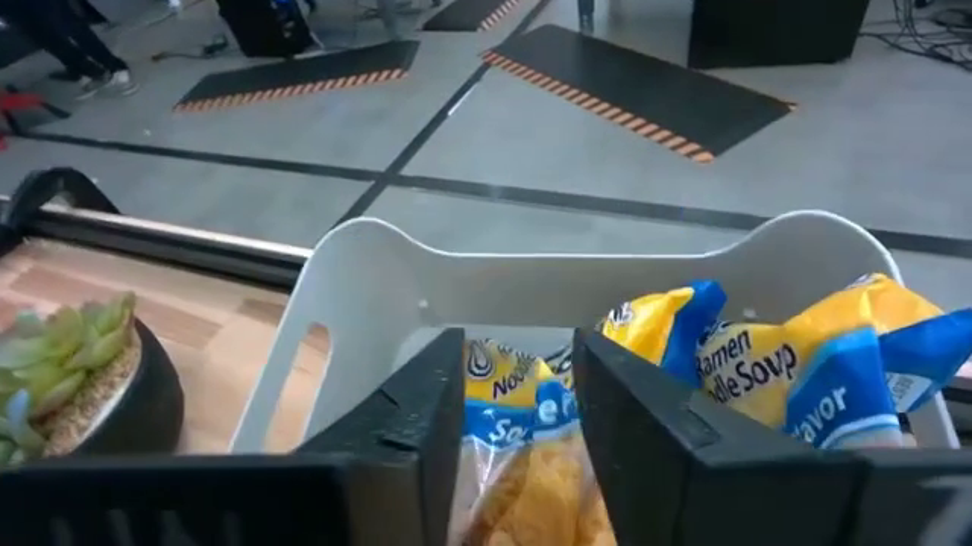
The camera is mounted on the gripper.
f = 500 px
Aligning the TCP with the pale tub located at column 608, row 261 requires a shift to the right.
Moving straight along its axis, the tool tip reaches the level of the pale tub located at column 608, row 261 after 92mm.
